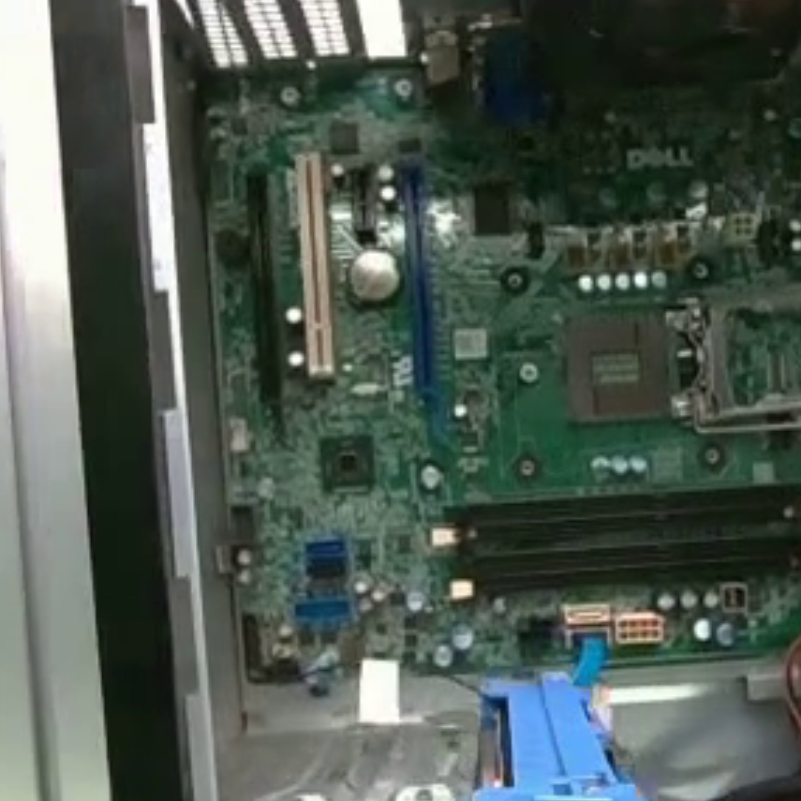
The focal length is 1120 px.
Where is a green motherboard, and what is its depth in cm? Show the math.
Position in the image: (541, 352)
Endpoints: (526, 113), (559, 660)
Apparent size = sqrt((559 - 526)^2 + (660 - 113)^2) = 548 px
True size: about 21.8 cm
Distance from the camera = focal length * true size / apparent size = 1120 * 21.8 / 548 = 44.6 cm
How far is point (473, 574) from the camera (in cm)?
44.1
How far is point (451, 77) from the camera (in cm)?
42.4
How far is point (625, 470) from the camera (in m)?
0.446
